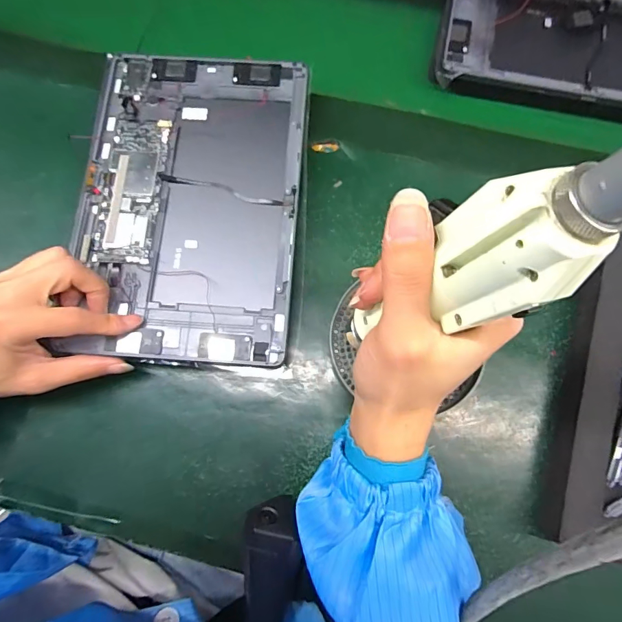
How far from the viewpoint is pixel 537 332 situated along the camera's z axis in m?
0.317

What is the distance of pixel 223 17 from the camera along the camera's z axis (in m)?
0.465

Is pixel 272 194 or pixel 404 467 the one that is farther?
pixel 272 194

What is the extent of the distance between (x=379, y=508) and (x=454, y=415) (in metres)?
0.124

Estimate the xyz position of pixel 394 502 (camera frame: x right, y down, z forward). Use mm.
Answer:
(41, 95, 198)

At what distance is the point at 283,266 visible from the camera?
0.993ft

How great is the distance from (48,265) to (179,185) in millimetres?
113

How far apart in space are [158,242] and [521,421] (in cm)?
30.6

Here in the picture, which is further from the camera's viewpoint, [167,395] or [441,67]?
[441,67]

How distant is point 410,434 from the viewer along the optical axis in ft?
0.652

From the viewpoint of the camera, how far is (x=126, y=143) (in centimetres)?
32.8

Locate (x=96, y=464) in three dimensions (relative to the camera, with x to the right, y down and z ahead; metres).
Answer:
(-0.160, 0.115, 0.300)

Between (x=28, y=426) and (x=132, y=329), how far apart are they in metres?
0.113

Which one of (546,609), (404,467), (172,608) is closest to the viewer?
(404,467)

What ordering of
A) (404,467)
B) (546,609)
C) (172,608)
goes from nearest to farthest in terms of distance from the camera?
(404,467) < (546,609) < (172,608)

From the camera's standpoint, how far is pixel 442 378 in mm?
178

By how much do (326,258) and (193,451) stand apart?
0.597 feet

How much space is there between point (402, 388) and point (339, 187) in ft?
0.719

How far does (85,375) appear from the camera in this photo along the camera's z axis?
11.01 inches

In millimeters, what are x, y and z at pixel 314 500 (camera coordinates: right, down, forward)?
(2, 105, 222)

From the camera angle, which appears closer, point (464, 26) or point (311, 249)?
point (311, 249)

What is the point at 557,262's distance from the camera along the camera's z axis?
113 millimetres

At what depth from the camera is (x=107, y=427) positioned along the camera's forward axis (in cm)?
30.4
